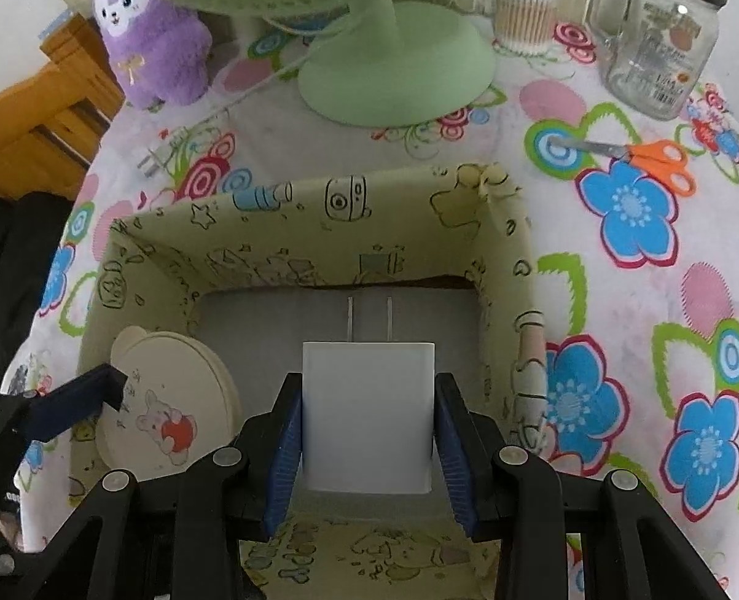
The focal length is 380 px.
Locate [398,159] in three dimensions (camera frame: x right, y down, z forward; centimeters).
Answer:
(2.1, -10.0, 25.5)

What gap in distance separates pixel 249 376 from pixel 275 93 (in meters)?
0.25

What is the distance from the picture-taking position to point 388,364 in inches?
4.31

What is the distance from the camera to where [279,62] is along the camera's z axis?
32.2 centimetres

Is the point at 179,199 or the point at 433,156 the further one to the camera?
the point at 179,199

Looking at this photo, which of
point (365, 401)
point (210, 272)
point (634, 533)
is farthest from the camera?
point (210, 272)

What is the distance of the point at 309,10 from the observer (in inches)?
6.76

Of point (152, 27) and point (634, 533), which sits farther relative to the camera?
point (152, 27)

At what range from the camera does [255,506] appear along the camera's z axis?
7.0 centimetres

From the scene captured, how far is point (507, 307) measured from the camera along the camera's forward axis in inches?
4.95

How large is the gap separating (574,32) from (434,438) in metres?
0.40

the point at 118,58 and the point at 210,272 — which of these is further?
the point at 118,58

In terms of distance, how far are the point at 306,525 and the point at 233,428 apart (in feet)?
0.25

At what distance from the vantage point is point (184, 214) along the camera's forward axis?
0.15 metres

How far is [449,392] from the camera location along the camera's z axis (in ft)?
0.35

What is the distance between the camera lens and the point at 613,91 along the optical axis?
0.24 m

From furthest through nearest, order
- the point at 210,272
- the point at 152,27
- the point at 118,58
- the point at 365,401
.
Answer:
the point at 118,58 > the point at 152,27 > the point at 210,272 > the point at 365,401

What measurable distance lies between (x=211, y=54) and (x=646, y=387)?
0.53m

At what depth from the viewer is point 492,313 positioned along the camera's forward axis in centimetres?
14.6

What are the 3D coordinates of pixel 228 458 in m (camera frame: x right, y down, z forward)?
(-0.033, 0.037, 0.079)

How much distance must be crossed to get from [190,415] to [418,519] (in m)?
0.13

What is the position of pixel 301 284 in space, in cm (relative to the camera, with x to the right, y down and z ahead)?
(-3.8, -0.9, 21.0)

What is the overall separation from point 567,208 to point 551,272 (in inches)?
1.92
